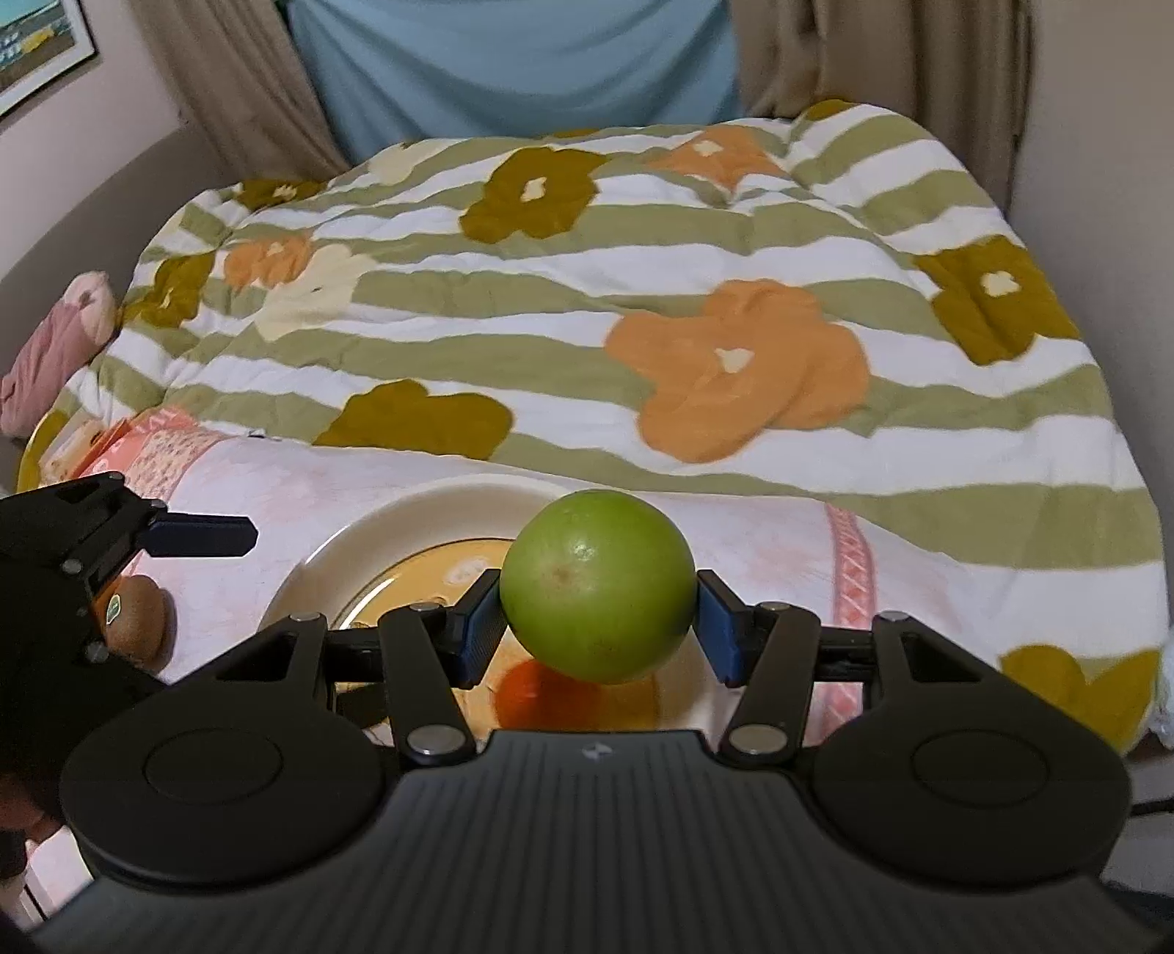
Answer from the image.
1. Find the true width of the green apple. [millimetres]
44 mm.
